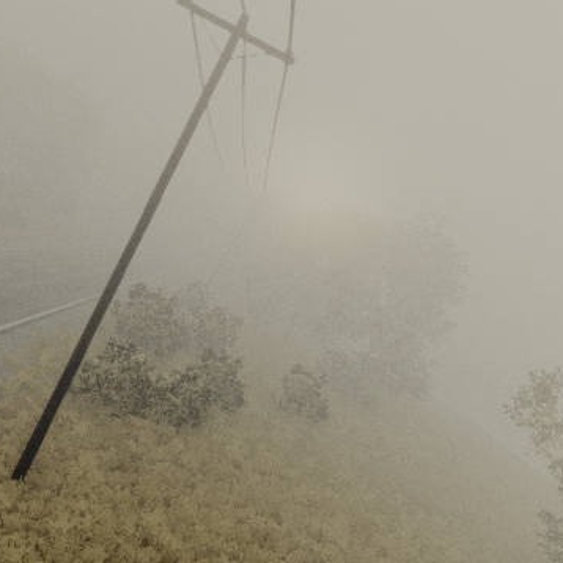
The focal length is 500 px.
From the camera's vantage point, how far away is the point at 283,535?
1508 cm

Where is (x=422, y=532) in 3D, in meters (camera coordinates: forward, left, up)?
(19.28, -5.54, -9.84)

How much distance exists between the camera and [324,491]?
18.7 meters

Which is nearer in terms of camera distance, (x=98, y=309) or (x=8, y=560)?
(x=8, y=560)

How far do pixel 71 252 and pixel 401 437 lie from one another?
32.6 m

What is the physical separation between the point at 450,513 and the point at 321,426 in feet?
24.4

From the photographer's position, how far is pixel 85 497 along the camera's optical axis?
515 inches

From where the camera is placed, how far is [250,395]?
27098 millimetres

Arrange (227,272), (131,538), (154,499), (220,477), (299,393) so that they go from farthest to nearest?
1. (227,272)
2. (299,393)
3. (220,477)
4. (154,499)
5. (131,538)

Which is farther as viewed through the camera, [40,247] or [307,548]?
[40,247]

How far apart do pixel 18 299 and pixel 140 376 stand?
11014 millimetres

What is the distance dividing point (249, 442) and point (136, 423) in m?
4.75

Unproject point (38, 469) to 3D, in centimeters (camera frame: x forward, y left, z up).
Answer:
(1328, 623, -488)

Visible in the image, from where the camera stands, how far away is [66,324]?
25.9m

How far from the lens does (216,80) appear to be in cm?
1197

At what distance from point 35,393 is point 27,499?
5706 mm

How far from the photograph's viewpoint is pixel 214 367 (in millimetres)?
23145

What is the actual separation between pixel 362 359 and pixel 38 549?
1242 inches

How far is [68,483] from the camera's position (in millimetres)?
12840

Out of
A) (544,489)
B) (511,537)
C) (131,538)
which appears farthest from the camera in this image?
(544,489)

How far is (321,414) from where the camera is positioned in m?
27.3

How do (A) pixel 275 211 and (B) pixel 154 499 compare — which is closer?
(B) pixel 154 499
